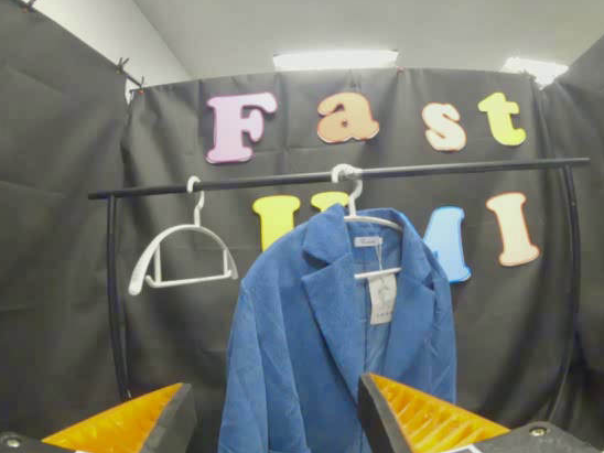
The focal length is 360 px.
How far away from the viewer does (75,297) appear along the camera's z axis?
1011mm

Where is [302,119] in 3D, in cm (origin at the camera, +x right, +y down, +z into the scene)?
(0.8, -51.5, 143.7)

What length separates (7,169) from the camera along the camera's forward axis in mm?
778

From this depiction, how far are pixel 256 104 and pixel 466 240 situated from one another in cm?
108.6

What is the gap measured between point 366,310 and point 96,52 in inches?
64.91

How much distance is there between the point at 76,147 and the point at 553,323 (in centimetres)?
198.7

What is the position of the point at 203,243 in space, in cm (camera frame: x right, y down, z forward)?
(-36.0, 7.2, 125.5)

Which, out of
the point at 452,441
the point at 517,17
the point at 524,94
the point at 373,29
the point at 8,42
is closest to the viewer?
the point at 452,441

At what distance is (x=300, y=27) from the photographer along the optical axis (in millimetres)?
2713

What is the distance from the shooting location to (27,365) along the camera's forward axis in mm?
753

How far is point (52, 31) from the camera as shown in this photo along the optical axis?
94.7 centimetres

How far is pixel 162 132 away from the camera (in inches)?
56.16

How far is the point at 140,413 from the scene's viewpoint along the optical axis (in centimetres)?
11.3

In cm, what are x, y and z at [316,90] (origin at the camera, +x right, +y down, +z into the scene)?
(7.5, -68.1, 146.1)

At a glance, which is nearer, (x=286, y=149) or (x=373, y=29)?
(x=286, y=149)

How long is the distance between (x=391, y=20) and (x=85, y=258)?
2994 millimetres

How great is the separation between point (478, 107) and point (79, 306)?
179.5 centimetres

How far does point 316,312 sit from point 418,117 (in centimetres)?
117.7

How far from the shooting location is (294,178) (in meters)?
0.641

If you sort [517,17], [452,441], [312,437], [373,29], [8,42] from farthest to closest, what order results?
1. [373,29]
2. [517,17]
3. [8,42]
4. [312,437]
5. [452,441]

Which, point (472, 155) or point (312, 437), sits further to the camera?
point (472, 155)

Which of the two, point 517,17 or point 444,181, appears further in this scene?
point 517,17

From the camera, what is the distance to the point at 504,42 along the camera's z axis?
7.780 ft
